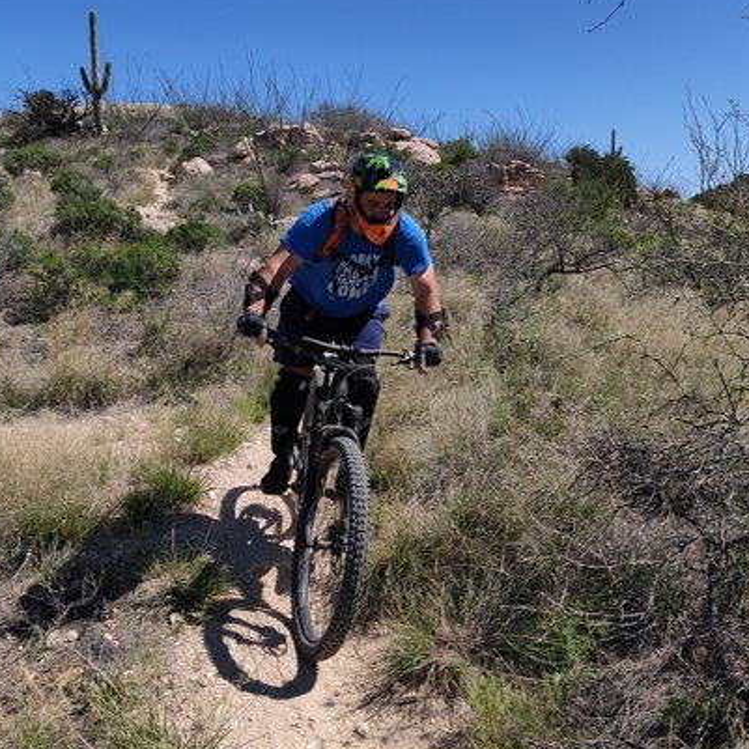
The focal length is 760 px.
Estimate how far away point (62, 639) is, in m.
3.20
